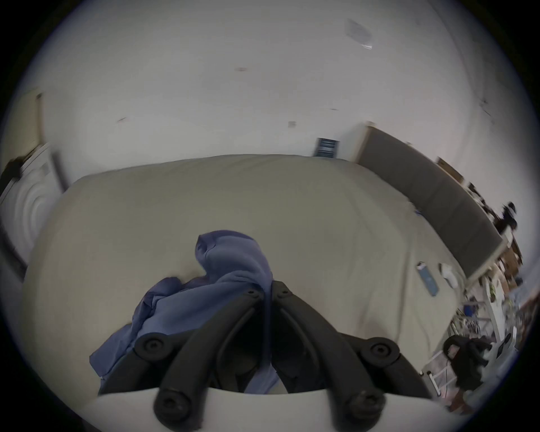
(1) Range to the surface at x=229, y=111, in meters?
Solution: 0.686
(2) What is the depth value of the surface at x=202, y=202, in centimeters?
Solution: 47.2
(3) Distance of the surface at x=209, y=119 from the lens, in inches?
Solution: 26.8
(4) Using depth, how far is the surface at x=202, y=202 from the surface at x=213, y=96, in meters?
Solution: 0.568
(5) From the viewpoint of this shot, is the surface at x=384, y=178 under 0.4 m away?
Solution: no
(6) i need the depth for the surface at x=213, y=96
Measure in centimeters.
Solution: 60.4
